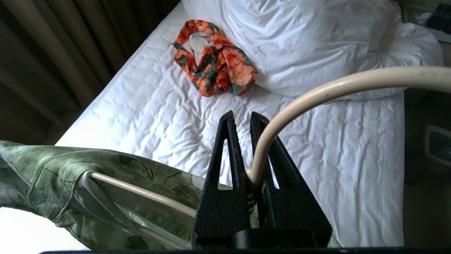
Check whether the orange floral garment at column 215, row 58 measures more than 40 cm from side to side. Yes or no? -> No
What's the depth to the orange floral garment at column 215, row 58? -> It's 0.876 m away.
